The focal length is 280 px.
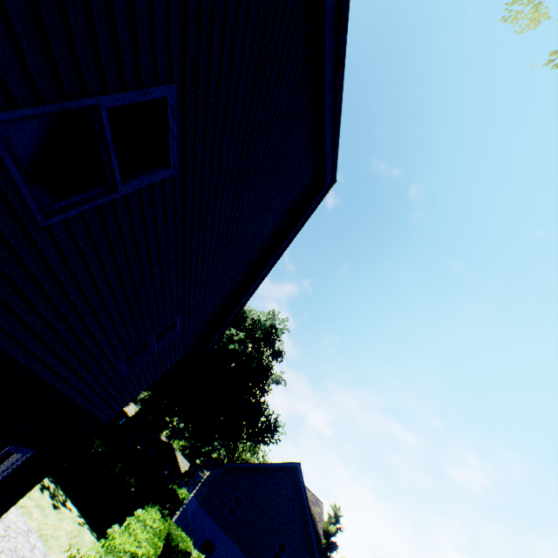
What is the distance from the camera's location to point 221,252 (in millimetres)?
6242

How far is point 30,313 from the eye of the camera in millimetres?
3213

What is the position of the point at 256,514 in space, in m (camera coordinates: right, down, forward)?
(-1.89, 20.04, 23.70)

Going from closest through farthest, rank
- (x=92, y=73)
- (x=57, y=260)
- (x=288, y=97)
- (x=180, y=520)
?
(x=92, y=73)
(x=57, y=260)
(x=288, y=97)
(x=180, y=520)

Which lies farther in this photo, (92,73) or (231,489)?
(231,489)

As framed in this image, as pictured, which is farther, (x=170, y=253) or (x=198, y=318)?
(x=198, y=318)

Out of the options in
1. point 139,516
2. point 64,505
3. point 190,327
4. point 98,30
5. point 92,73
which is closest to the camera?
point 98,30

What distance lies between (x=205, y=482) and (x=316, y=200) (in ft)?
121

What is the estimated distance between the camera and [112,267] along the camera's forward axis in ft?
12.4

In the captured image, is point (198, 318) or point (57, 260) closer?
point (57, 260)

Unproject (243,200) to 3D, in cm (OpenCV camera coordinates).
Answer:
(-69, -155, 548)

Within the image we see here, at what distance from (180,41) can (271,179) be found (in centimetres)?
339

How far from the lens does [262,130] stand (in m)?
4.47

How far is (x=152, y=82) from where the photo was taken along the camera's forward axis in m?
2.59

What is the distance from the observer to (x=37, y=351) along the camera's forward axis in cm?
370

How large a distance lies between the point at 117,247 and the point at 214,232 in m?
2.02

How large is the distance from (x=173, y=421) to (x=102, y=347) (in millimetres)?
87491

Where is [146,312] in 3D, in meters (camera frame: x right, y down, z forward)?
(-2.54, 0.64, 5.33)

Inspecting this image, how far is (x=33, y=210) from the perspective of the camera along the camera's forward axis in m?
2.48

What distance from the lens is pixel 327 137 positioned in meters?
5.66

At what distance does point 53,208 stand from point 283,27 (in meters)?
3.35

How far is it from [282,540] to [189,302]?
26980mm

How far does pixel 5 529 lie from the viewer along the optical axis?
827 centimetres
